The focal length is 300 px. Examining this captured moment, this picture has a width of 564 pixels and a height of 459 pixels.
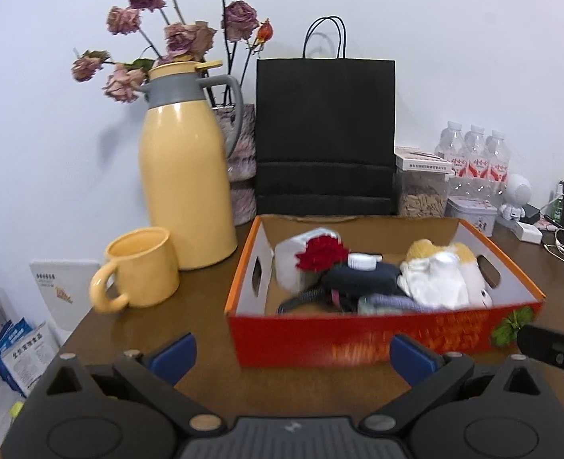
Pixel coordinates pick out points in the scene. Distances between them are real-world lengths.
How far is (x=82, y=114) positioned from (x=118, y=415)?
86.1 cm

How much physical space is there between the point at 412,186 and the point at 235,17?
43.4cm

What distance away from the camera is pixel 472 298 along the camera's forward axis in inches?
11.12

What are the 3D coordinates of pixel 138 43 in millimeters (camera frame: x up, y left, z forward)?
(462, 347, 555)

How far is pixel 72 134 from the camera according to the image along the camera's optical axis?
66.1cm

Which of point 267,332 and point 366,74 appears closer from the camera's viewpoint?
point 267,332

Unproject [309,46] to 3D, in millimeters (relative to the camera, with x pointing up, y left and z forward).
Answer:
(396, -54, 551)

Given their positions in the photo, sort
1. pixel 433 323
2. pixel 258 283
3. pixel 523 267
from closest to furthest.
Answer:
pixel 433 323
pixel 258 283
pixel 523 267

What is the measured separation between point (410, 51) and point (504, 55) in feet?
0.874

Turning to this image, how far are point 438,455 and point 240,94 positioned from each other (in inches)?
17.21

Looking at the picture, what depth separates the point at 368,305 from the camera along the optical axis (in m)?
0.261

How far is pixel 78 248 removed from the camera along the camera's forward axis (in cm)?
80.4

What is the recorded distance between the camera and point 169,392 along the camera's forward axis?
0.068 meters

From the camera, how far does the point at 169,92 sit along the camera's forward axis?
1.218 ft

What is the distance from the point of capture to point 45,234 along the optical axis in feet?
2.619

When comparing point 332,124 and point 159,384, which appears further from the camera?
point 332,124

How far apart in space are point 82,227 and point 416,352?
3.116 feet

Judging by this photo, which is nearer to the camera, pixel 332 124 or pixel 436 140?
pixel 332 124

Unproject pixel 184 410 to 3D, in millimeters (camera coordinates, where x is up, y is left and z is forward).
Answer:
(-43, 25, 60)

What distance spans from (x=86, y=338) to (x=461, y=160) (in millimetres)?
749

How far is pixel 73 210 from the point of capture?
752 mm

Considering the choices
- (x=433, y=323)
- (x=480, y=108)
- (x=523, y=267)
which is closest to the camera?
(x=433, y=323)

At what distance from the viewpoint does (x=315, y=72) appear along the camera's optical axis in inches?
19.01
